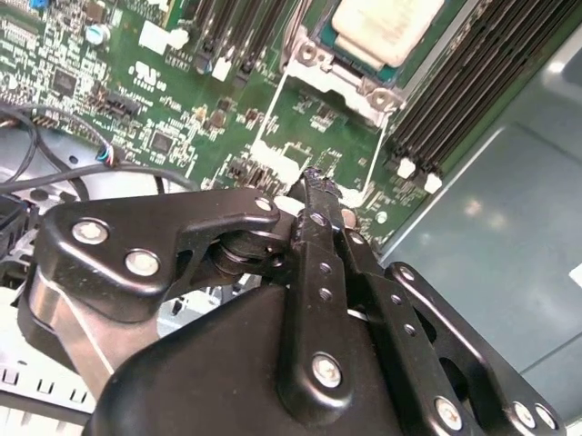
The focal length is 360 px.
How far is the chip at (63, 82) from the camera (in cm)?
18.0
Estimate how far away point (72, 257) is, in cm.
6.3
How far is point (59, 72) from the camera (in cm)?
19.2
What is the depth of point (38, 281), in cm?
6.7
